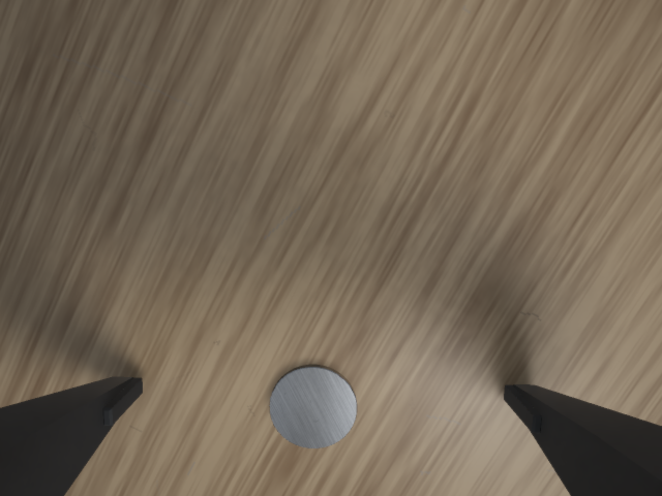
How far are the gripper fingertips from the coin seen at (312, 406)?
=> about 0.6 cm
